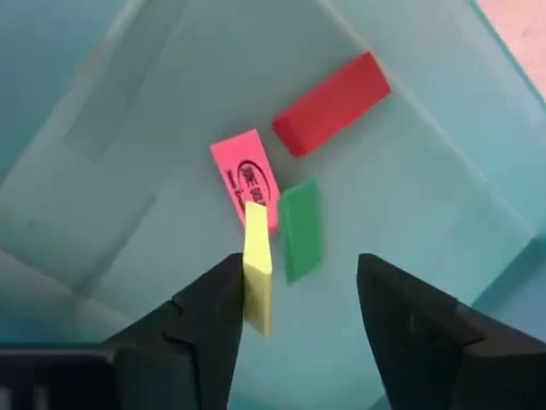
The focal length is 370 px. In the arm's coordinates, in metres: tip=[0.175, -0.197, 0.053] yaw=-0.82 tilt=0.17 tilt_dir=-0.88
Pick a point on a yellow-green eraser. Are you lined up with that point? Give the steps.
Yellow-green eraser: pixel (263, 275)
Spot straight below the gripper: (274, 205)
Offset right in the image ≈ -0.015 m
Offset up in the image ≈ 0.006 m (as if seen from straight overhead; perspective puts the point's pixel below the landing spot)
Image right, in the arm's axes = (cos(yaw), sin(yaw)) = (cos(-0.82), sin(-0.82)) = (0.682, -0.731)
Image up, in the arm's axes = (-sin(yaw), cos(yaw)) = (0.731, 0.682)
Move = offset right * image right + offset up * image up = -0.015 * (0.682, -0.731) + 0.006 * (0.731, 0.682) = (-0.006, 0.015) m
Target = tip + move = (0.175, -0.197) + (-0.006, 0.015) = (0.169, -0.182) m
Distance to move = sqrt((-0.006)^2 + 0.015^2) = 0.016 m
Lined up (within 0.02 m)? 0.016 < 0.02, so yes
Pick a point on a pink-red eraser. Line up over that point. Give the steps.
Pink-red eraser: pixel (354, 89)
Spot straight below the gripper: (274, 205)
Offset right in the image ≈ 0.034 m
Offset up in the image ≈ 0.049 m
Image right, in the arm's axes = (cos(yaw), sin(yaw)) = (cos(-0.82), sin(-0.82)) = (0.682, -0.731)
Image up, in the arm's axes = (-sin(yaw), cos(yaw)) = (0.731, 0.682)
Move = offset right * image right + offset up * image up = 0.034 * (0.682, -0.731) + 0.049 * (0.731, 0.682) = (0.059, 0.009) m
Target = tip + move = (0.175, -0.197) + (0.059, 0.009) = (0.234, -0.188) m
Distance to move = sqrt(0.059^2 + 0.009^2) = 0.060 m
Lined up already (within 0.02 m)? 0.060 >= 0.02, so no
